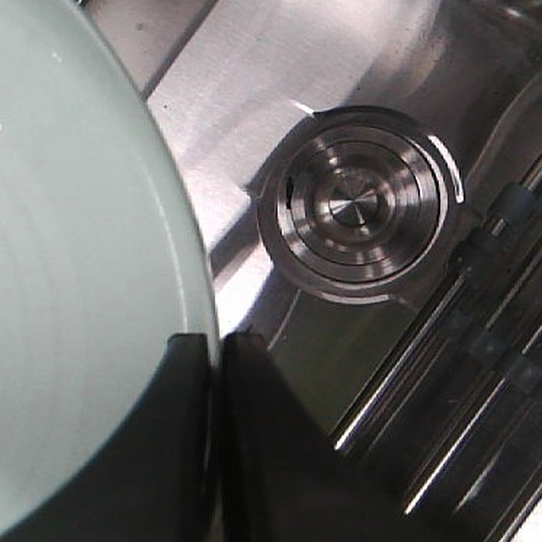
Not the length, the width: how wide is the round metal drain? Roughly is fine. 0.13 metres.
